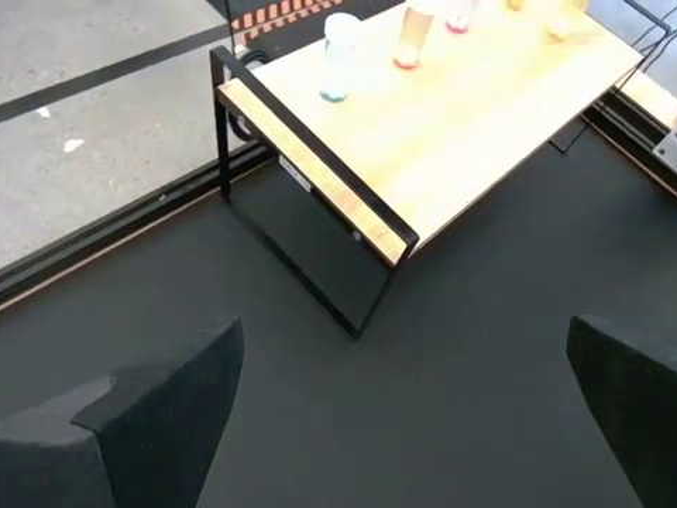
> Give the depth of the surface at (347, 305) relative to the camera.
(A) 115.5 cm
(B) 72.1 cm
(C) 45.0 cm
(D) 28.1 cm
C
> Is it the surface at (185, 146) or the surface at (367, 50) that's farther from the camera?
(A) the surface at (185, 146)
(B) the surface at (367, 50)
A
> how far away is the surface at (464, 460) from the camera in this shot
(A) 39.3 cm
(B) 27.9 cm
A
> In this picture, how far from the camera is the surface at (498, 105)?
(A) 18.8 cm
(B) 39.9 cm
B
> Please tell me the depth of the surface at (484, 161) as seen from the camera.
(A) 36.4 cm
(B) 18.0 cm
A
